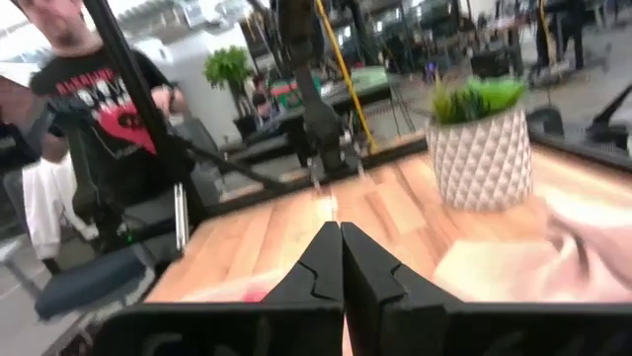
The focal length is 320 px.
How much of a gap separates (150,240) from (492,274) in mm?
756

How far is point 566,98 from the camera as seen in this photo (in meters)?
3.278

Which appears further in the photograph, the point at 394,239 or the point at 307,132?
the point at 307,132

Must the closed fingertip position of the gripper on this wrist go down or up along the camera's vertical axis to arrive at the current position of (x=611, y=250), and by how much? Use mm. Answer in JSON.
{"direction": "down", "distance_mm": 39}

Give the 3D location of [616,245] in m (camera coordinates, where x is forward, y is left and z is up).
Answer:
(0.262, -0.249, -0.053)

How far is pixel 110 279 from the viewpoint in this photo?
5.030 feet

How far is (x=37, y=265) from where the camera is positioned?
1.870 metres

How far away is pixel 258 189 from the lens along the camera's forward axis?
2.721 ft

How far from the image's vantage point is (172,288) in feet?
1.740

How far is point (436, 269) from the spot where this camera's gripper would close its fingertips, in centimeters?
27.7

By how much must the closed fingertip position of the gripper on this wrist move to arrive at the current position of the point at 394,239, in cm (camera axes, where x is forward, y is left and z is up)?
(34.8, -10.5, -6.5)

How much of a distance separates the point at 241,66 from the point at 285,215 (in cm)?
109.2

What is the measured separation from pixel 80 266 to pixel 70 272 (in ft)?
0.167

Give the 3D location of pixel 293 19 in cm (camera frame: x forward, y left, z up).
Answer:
(48.3, 2.8, 24.2)

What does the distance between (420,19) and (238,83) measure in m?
3.681

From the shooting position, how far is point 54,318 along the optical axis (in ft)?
5.191

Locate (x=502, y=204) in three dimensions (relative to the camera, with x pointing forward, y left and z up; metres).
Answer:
(0.442, -0.261, -0.032)

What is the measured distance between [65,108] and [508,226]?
0.996m

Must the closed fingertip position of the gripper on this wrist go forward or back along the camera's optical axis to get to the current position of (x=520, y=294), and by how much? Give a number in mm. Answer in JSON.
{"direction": "forward", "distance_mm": 160}

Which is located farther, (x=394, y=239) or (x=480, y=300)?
(x=394, y=239)

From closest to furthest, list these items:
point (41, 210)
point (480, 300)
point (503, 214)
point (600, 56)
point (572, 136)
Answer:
1. point (480, 300)
2. point (503, 214)
3. point (572, 136)
4. point (41, 210)
5. point (600, 56)

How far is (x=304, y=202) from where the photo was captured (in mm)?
709

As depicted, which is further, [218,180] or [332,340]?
[218,180]

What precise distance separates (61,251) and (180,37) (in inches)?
127.02

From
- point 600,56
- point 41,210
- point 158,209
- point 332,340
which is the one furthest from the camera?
point 600,56

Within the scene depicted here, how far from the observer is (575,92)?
336.7 centimetres

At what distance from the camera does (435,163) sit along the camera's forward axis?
19.04 inches
